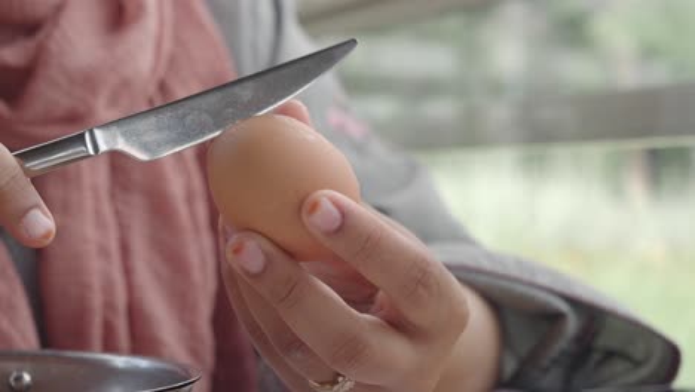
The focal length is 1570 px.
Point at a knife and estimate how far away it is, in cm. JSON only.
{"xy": [184, 116], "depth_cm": 52.0}
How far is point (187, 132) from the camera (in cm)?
52.2
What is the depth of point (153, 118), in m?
0.514
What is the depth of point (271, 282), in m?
0.498
